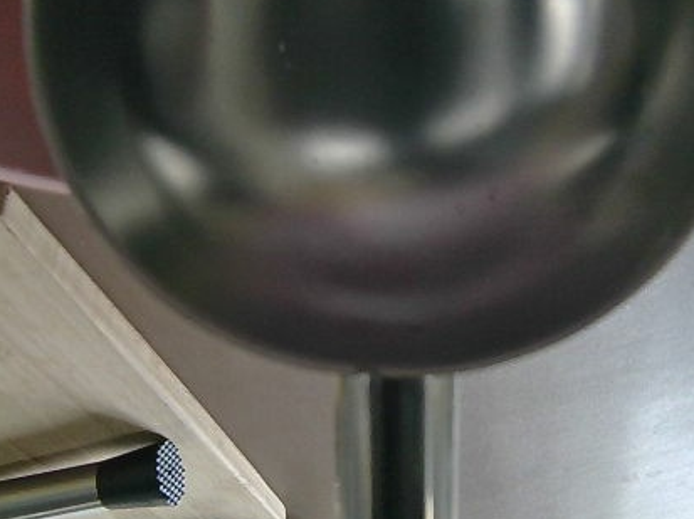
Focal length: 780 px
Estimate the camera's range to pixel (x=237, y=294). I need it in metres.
0.116 metres, roughly.
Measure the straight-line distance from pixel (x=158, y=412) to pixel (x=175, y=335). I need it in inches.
Best guess: 1.8 inches.
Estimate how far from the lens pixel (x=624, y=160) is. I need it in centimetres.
Roughly 11.3 centimetres from the viewpoint.
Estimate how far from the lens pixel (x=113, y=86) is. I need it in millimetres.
Approximately 111 millimetres.
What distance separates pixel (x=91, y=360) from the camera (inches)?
Depth: 12.7 inches.
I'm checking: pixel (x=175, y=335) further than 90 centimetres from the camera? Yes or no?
no
